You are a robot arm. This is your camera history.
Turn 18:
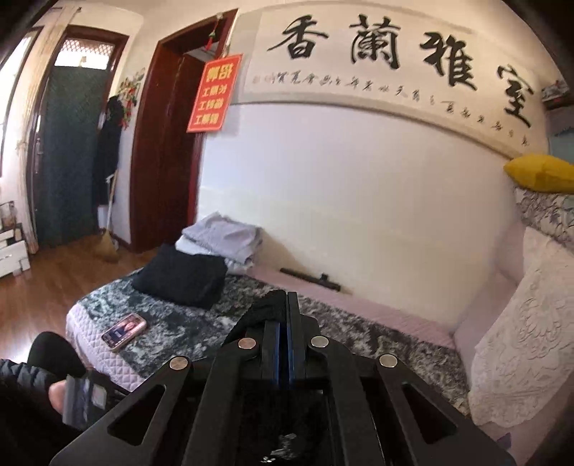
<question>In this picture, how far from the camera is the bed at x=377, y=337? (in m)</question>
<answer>0.778m.</answer>
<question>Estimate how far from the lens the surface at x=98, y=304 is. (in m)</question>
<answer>0.639m.</answer>
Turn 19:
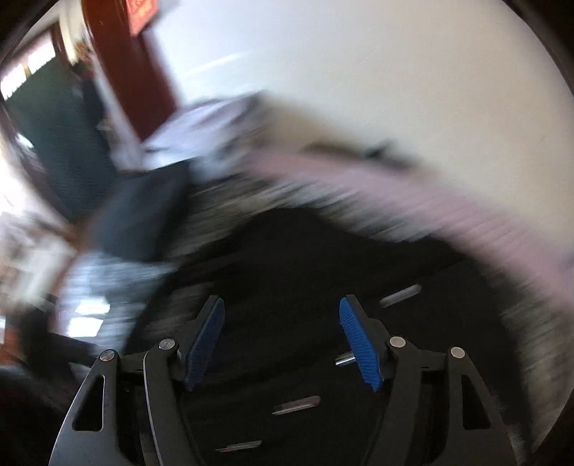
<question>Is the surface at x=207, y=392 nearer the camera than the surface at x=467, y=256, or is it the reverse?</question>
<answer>The surface at x=207, y=392.</answer>
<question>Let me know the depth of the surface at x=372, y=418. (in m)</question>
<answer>0.208m.</answer>
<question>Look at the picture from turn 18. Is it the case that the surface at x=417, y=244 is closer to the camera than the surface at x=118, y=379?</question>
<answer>No.</answer>
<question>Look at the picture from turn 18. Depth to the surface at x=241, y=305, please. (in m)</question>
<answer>0.846m.</answer>
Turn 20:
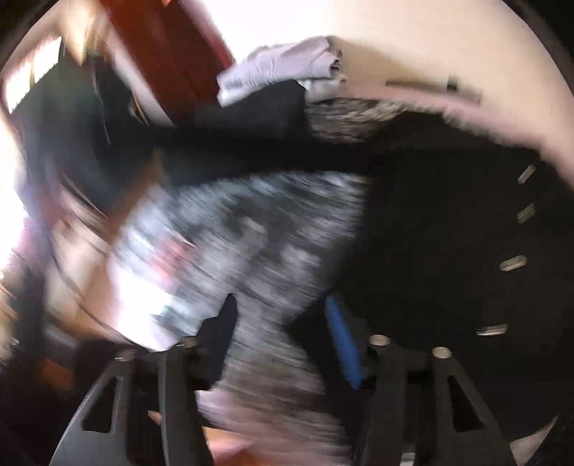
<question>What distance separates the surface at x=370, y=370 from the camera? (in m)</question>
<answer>0.065m.</answer>
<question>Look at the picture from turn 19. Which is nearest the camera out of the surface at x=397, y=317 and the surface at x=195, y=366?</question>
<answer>The surface at x=195, y=366.</answer>
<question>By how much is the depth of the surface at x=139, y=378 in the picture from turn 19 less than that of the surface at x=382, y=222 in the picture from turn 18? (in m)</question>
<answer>0.835m.</answer>
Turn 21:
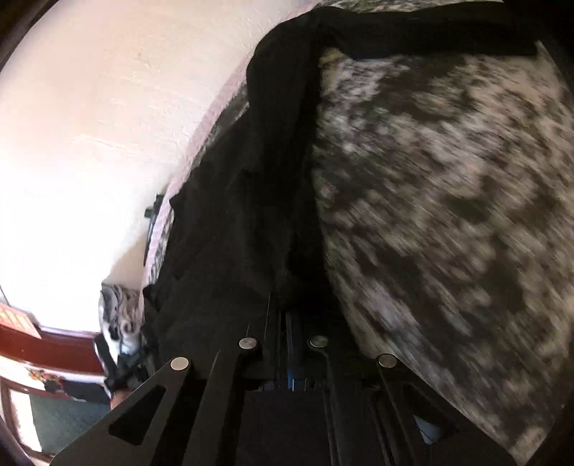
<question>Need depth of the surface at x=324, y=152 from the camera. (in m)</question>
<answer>0.139m.</answer>
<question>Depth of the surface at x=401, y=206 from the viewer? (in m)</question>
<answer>0.093m.</answer>
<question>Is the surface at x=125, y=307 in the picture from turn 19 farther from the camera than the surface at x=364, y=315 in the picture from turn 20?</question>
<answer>Yes.</answer>
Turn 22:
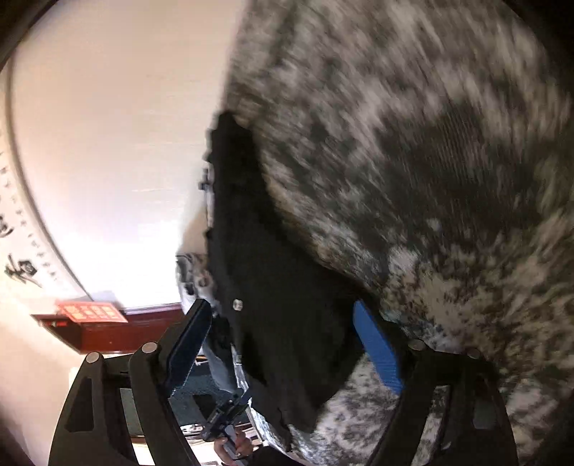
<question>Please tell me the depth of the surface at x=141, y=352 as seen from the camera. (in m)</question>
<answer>0.064m.</answer>
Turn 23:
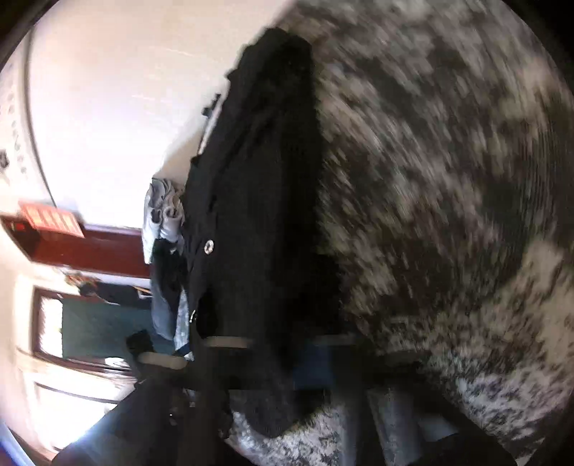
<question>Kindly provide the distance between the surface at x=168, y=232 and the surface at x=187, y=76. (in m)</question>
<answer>0.549m.</answer>
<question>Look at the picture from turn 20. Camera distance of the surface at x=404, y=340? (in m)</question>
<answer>0.182m.</answer>
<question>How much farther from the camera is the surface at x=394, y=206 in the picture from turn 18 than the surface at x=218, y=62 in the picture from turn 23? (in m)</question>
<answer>0.356m.</answer>
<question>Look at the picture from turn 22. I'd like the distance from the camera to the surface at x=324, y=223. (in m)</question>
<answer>0.185m.</answer>
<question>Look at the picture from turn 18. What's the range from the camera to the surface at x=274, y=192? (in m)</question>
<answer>1.063m.</answer>
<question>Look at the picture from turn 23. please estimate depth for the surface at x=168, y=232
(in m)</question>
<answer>0.716m.</answer>
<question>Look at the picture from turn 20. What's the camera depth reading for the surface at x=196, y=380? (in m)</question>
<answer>0.065m.</answer>
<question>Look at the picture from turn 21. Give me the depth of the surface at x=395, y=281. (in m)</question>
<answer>0.090m.</answer>
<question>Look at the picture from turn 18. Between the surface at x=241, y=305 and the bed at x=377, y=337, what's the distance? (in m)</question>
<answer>0.562m.</answer>
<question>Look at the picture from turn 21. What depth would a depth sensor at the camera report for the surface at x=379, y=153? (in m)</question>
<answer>0.105m.</answer>
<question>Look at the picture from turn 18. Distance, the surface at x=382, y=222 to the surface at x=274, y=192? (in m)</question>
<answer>0.526m.</answer>
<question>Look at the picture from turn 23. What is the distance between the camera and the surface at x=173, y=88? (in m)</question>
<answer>0.537m.</answer>
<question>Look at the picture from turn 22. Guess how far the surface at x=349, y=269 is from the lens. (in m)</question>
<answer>0.167m.</answer>
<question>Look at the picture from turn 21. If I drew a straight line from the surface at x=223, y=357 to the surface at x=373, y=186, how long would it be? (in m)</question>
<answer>0.104m.</answer>
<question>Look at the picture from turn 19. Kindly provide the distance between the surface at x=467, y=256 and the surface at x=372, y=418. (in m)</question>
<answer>0.334m.</answer>
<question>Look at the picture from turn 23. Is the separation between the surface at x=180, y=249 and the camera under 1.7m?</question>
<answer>Yes.</answer>
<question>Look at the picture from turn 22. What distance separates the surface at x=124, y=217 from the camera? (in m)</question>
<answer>0.773m.</answer>
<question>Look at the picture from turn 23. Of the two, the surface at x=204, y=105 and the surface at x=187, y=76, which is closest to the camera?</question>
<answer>The surface at x=187, y=76.</answer>
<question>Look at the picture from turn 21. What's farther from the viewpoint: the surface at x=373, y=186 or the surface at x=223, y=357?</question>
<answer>The surface at x=373, y=186.</answer>
